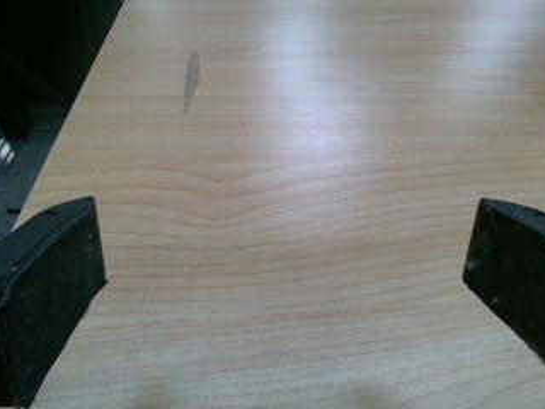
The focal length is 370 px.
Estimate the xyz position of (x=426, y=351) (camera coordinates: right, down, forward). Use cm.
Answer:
(5.8, 5.6, 14.4)

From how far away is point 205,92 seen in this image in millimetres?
271

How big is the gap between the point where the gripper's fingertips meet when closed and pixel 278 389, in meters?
0.066

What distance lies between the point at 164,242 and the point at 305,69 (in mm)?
201

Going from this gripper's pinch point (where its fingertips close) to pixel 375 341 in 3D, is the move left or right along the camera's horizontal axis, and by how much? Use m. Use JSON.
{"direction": "right", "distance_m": 0.038}

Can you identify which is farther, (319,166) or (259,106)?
(259,106)

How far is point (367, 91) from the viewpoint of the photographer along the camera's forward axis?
28.3cm

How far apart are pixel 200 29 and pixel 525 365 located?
13.86 inches

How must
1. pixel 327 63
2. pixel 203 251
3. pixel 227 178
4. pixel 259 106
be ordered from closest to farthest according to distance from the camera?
pixel 203 251 < pixel 227 178 < pixel 259 106 < pixel 327 63

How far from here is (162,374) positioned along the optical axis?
5.18 inches

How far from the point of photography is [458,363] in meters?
0.142

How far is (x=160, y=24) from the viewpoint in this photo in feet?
1.177

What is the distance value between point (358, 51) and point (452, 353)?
268 millimetres

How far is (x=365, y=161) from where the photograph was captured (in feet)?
0.735

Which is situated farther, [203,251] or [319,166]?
[319,166]

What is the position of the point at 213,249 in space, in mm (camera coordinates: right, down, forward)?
(-28, 21, 172)

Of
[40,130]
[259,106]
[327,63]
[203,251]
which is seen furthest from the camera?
[40,130]

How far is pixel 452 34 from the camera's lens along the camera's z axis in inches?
14.56

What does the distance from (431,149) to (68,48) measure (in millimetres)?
1475

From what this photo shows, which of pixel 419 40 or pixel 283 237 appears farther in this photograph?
pixel 419 40

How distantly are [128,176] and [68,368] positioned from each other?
10.6cm

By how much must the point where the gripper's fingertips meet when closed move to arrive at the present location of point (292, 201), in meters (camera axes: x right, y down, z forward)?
(0.008, -0.003, 0.085)

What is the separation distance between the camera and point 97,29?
124.8 centimetres

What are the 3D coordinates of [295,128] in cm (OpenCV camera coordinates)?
(1.5, -5.0, 24.4)

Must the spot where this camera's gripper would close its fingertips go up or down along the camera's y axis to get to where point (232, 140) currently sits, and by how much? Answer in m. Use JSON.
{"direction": "up", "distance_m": 0.042}

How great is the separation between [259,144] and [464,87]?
0.176m

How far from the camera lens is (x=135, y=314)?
14.7 cm
